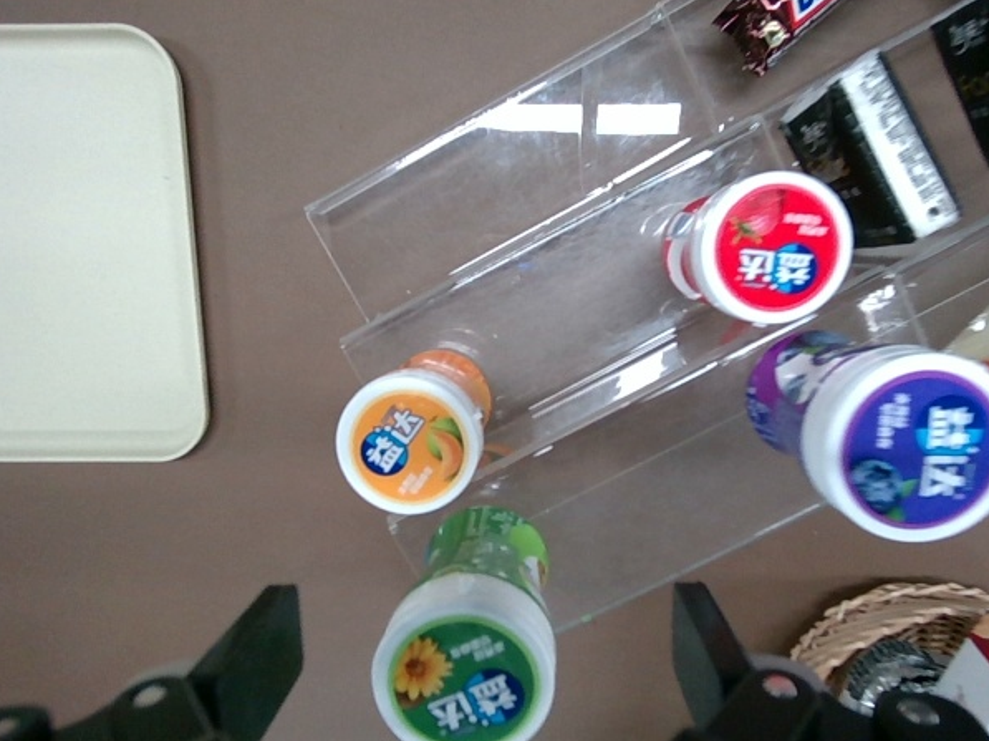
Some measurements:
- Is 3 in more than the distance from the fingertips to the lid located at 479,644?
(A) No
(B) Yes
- B
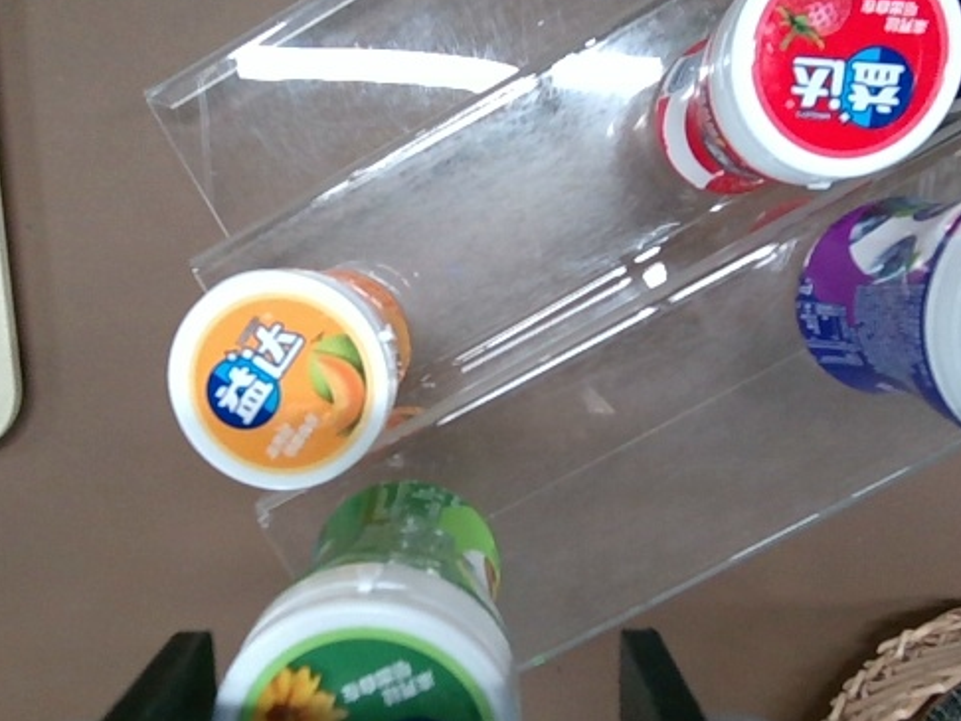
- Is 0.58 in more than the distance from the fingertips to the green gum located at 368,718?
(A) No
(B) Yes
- A
